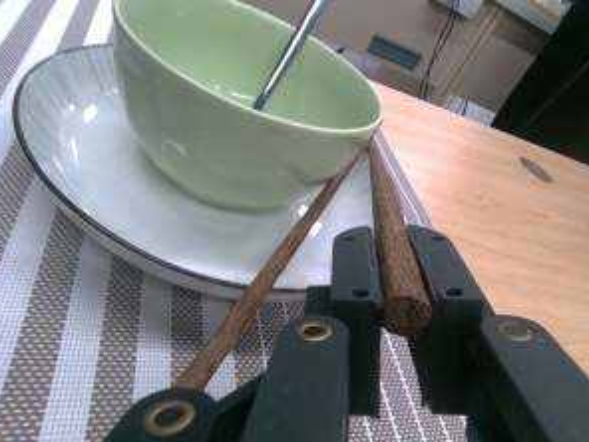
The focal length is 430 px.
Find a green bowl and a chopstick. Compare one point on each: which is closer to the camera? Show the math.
Green bowl: at (243, 156), depth ≈ 16.4 cm
Chopstick: at (406, 307), depth ≈ 7.9 cm
Compare the depths: 7.9 < 16.4
Closer to the camera: chopstick
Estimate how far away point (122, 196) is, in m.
0.184
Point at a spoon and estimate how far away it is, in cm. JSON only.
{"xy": [275, 80], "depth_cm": 22.7}
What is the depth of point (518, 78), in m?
1.775
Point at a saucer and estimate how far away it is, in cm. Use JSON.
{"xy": [205, 245], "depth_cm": 18.8}
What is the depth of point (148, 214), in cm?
18.5
